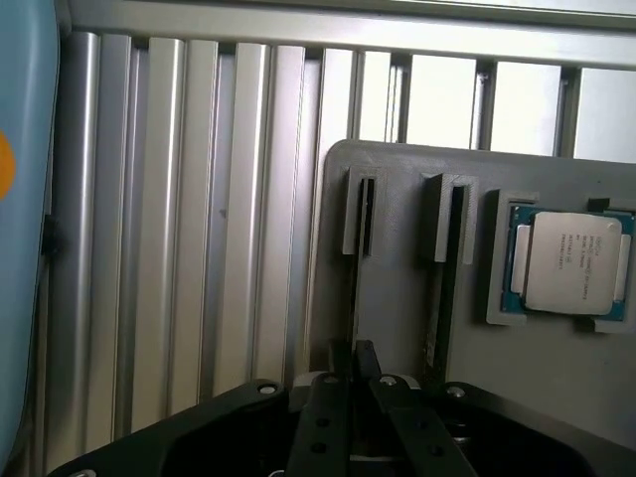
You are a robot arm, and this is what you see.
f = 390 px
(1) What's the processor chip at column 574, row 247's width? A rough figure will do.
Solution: 4 centimetres
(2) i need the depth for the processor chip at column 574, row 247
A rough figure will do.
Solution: 16 centimetres
